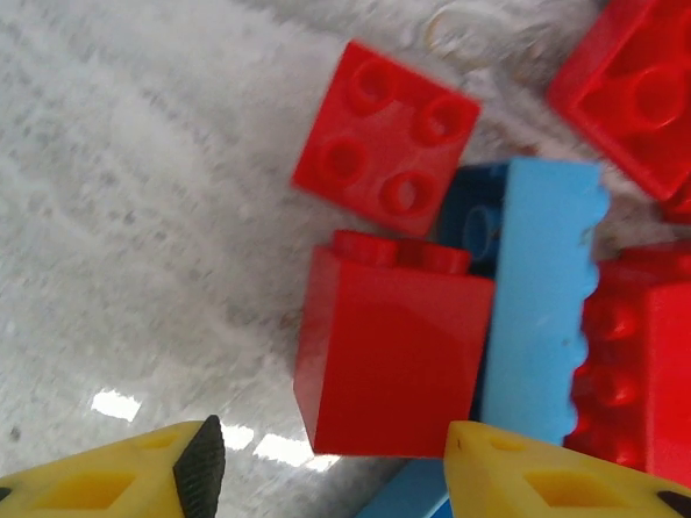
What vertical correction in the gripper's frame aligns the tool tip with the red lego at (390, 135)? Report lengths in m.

Up: 0.057 meters

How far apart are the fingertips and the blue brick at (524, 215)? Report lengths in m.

0.060 meters

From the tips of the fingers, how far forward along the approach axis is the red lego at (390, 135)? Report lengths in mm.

28 millimeters

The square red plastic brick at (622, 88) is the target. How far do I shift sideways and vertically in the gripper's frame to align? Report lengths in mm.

Right: 60 millimeters, then up: 66 millimeters

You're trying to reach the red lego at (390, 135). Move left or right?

Right

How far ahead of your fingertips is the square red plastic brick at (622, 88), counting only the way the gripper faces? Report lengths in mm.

33 millimeters

